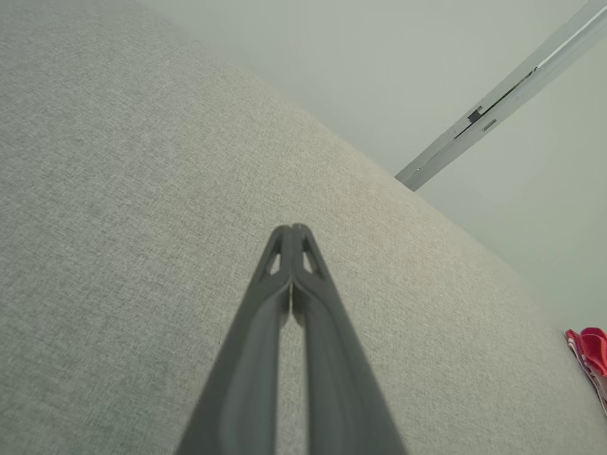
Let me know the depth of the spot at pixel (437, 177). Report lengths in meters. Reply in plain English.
Looks like 0.826 m.
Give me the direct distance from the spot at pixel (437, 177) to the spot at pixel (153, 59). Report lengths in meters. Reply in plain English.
My estimate is 0.738 m.
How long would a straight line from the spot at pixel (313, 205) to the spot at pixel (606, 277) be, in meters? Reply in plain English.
About 1.085 m, straight-line.
